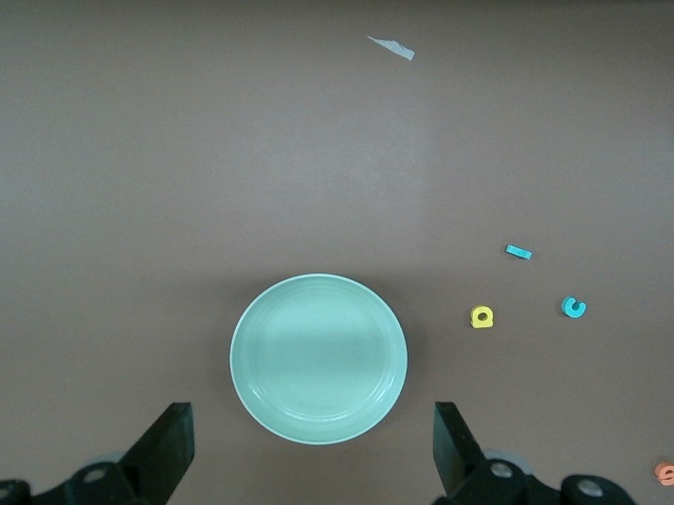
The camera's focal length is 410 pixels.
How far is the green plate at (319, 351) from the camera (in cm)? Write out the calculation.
True size ≈ 19.5 cm
Edges: (257, 420), (379, 298)
Apparent size = sqrt((379 - 257)^2 + (420 - 298)^2) = 173 px
Distance = focal length * true size / apparent size = 410 * 19.5 / 173 = 46.2 cm
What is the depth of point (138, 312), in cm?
47.2
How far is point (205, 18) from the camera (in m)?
0.440
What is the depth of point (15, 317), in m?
0.469
